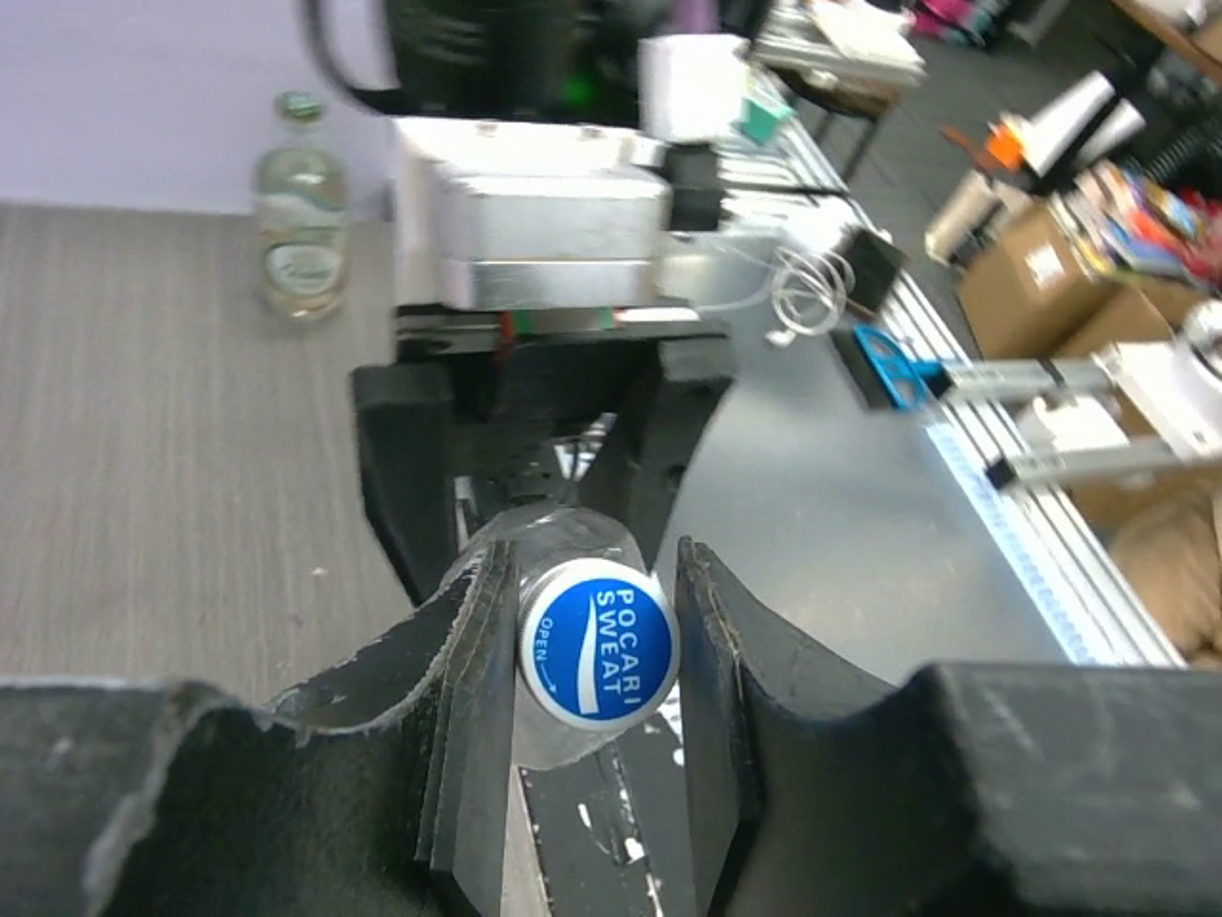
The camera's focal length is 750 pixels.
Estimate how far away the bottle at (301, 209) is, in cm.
54.8
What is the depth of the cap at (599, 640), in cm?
11.5
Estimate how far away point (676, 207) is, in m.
0.144
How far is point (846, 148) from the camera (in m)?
2.145
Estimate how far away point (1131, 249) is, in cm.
203.4
